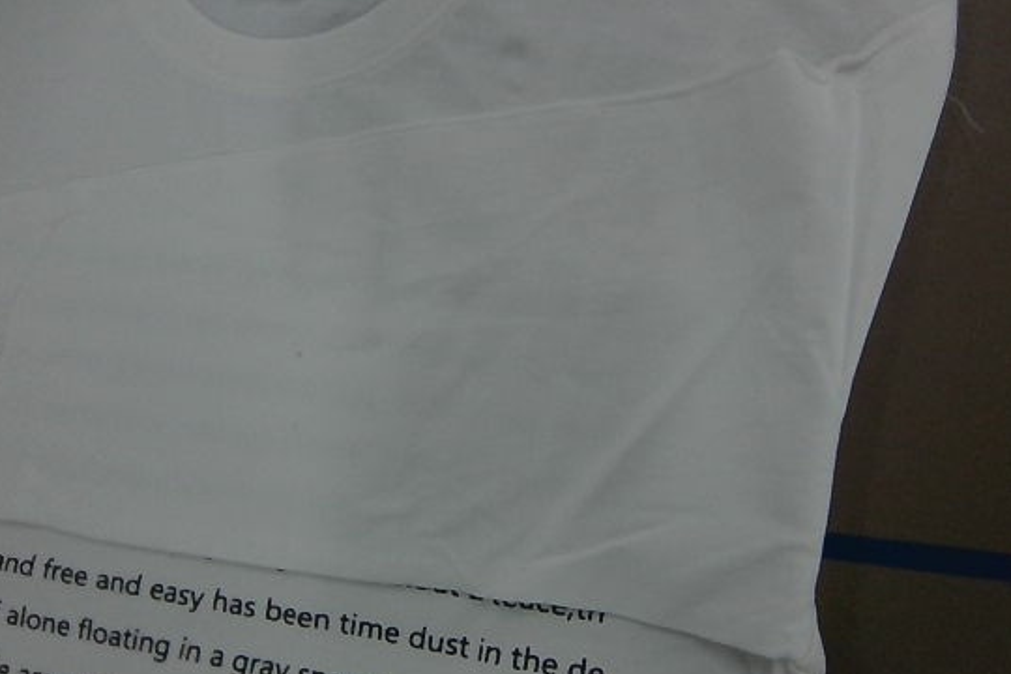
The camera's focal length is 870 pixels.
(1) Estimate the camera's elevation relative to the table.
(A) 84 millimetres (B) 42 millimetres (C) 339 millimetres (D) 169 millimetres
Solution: (C)
